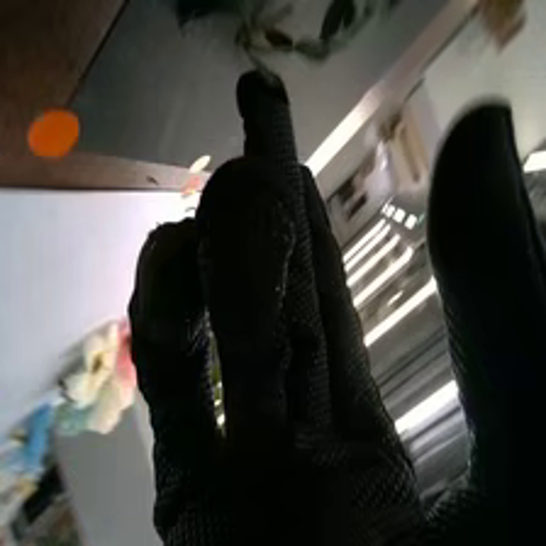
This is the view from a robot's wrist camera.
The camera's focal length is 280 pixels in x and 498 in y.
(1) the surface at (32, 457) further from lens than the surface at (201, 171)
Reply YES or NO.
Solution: YES
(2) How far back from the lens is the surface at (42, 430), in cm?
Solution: approx. 27.8 cm
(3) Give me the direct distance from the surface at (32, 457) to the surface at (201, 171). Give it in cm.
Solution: approx. 26.4 cm
